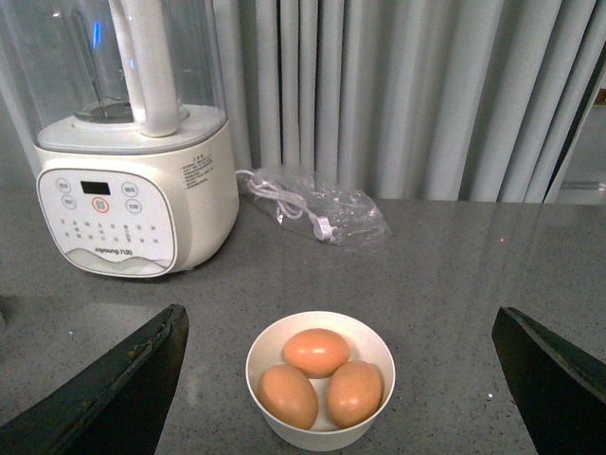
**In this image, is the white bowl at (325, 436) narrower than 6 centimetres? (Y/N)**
N.

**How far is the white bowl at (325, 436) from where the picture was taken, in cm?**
25.7

